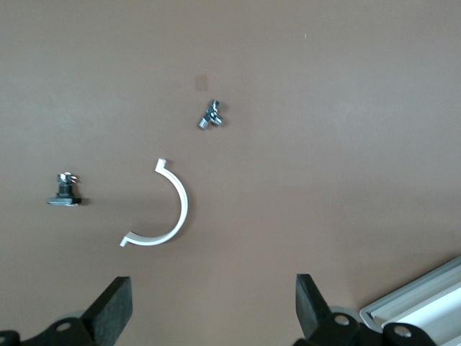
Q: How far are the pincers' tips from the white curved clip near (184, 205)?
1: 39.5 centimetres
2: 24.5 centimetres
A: 1
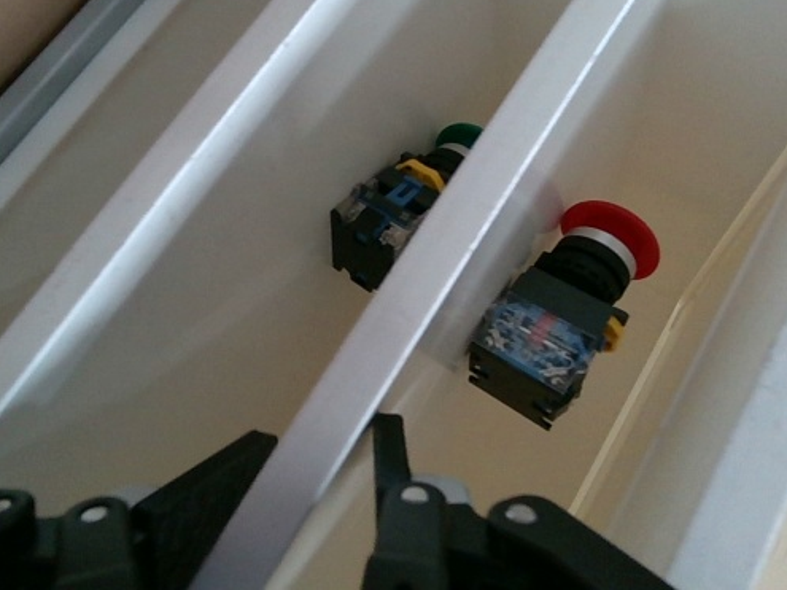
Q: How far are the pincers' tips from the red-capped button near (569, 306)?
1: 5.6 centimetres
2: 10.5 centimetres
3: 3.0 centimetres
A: 2
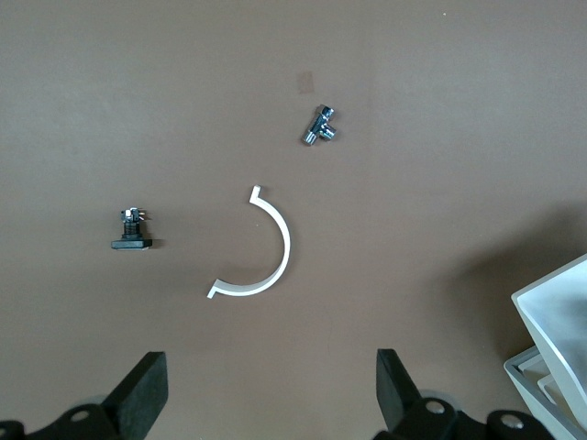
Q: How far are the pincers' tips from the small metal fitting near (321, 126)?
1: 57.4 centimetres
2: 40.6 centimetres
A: 2
